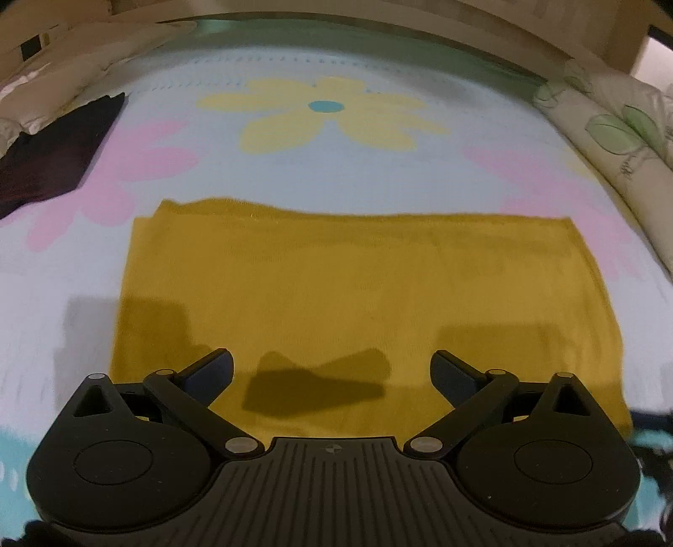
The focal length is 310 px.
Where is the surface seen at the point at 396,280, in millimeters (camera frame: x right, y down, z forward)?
(40, -2, 198)

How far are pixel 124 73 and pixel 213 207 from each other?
0.497 meters

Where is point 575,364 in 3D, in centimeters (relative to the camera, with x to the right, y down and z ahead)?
(17.2, 5.8, 16.9)

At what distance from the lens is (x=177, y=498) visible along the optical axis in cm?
4.3

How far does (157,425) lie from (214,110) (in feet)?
1.196

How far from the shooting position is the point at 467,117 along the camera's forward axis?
15.42 inches

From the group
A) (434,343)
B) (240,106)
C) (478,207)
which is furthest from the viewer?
(240,106)

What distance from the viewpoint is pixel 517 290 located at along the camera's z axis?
0.655 ft

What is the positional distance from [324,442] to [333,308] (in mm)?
119

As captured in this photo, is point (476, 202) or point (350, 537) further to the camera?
point (476, 202)

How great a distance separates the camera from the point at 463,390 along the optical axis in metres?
0.101

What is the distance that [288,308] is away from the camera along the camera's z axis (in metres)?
0.177

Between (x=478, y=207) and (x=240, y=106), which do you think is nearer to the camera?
(x=478, y=207)

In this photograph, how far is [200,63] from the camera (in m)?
0.421

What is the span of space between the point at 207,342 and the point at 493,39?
1.026 meters

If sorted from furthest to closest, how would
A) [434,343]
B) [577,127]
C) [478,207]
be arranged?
1. [577,127]
2. [478,207]
3. [434,343]

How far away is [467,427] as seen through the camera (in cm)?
6.6

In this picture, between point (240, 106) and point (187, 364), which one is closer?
point (187, 364)

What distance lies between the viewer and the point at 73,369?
134 millimetres

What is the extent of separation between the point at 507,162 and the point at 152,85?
0.534 metres

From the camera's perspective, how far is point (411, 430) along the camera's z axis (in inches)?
5.75

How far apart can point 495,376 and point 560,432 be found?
0.035 metres

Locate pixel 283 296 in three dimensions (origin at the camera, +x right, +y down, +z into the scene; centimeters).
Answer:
(-3.0, 0.8, 18.1)
